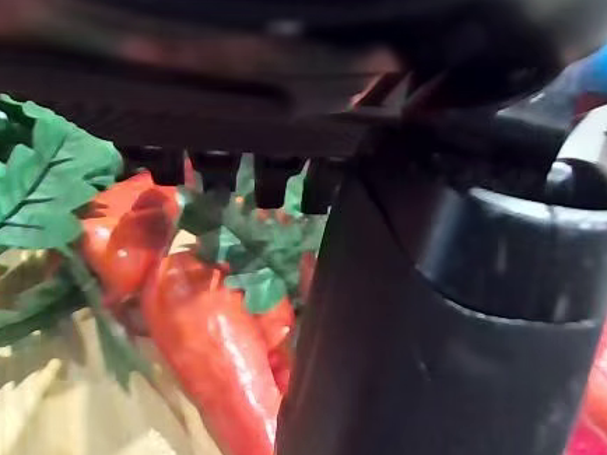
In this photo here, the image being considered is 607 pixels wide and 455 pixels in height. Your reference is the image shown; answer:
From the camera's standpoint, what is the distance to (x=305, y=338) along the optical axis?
6.8cm

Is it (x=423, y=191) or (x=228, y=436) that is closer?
(x=423, y=191)

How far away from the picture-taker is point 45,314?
5.70 inches

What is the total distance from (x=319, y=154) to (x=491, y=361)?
0.043 meters

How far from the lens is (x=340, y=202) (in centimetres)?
6.3

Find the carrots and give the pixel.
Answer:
(211, 352)

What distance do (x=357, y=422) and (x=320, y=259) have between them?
2.4cm

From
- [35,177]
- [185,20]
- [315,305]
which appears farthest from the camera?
[35,177]

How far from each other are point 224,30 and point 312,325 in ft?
0.141

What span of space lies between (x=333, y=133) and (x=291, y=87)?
0.048ft

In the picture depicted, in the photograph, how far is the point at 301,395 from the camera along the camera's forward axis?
0.066 meters

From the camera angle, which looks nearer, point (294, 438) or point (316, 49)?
point (316, 49)

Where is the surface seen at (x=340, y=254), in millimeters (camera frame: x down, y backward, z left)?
(4, -60, -5)

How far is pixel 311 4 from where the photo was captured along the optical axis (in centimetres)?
4.3

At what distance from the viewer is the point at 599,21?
0.048 m

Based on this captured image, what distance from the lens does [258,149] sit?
0.251ft

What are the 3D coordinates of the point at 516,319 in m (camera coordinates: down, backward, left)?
(0.010, -0.047, -0.023)

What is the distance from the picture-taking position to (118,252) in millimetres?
152
